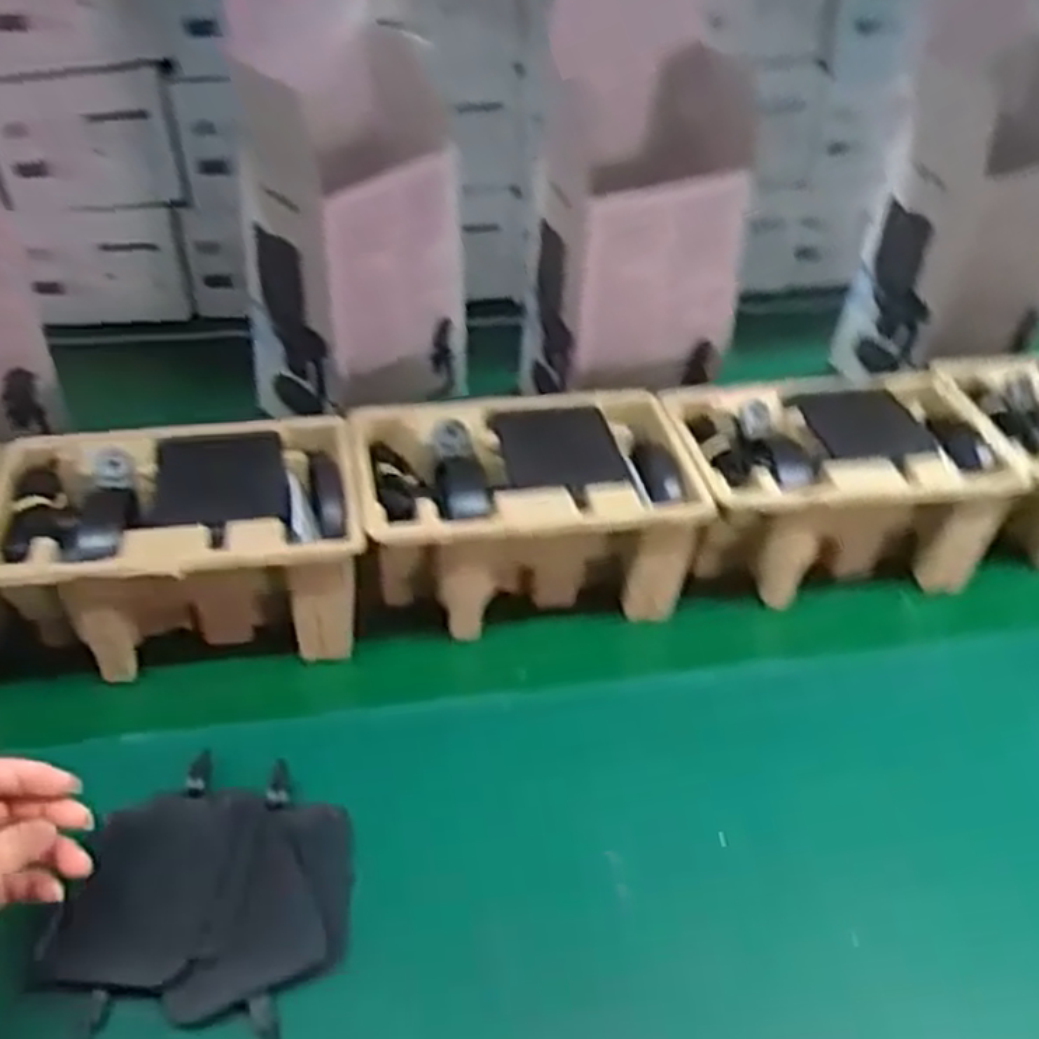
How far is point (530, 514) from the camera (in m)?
0.674
